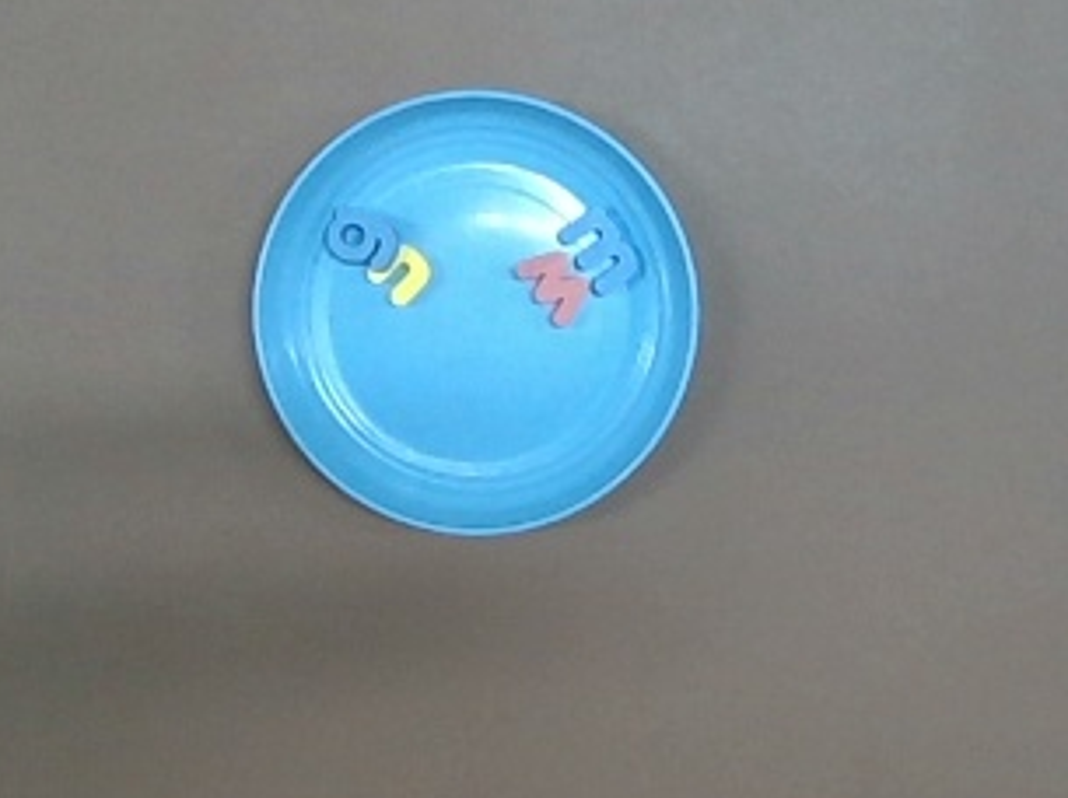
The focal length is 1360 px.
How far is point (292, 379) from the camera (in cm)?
60.7
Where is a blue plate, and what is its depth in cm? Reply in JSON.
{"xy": [477, 278], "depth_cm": 61.7}
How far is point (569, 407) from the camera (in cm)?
62.5
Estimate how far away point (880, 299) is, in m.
0.627
